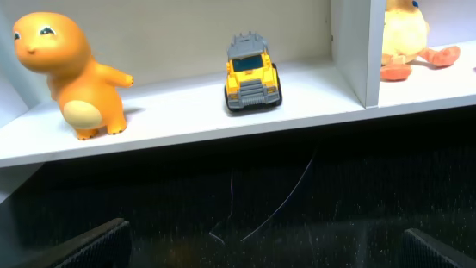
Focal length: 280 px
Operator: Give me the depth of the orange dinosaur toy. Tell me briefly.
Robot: Close to 29.4 cm.
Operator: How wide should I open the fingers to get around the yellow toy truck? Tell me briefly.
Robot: The yellow toy truck: about 5.7 cm.
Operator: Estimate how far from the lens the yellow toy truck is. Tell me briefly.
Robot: Its depth is about 30.8 cm.
